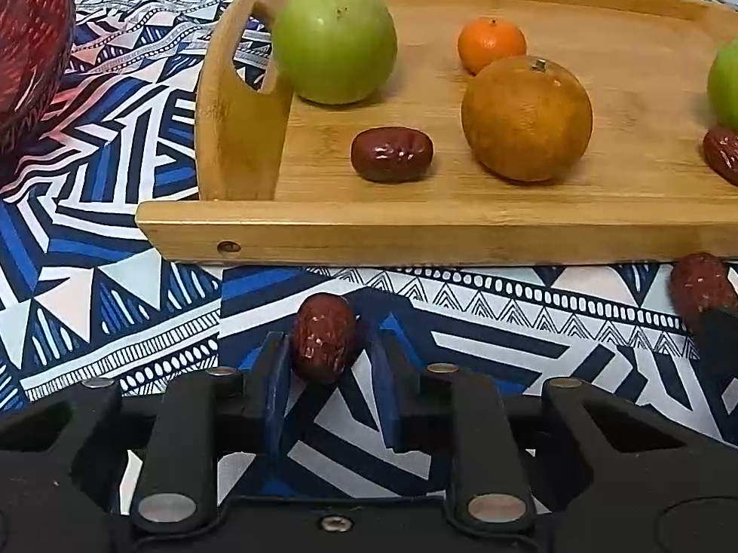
Q: Suppose the image is cut down the middle and the two halves trade places. Would the part of the wooden tray at 488,234 then sit in the left-hand half?
A: Yes.
Q: Which way should the wooden tray at 488,234 slide to reach the nearer side edge of the photo, left or right?
A: Right.
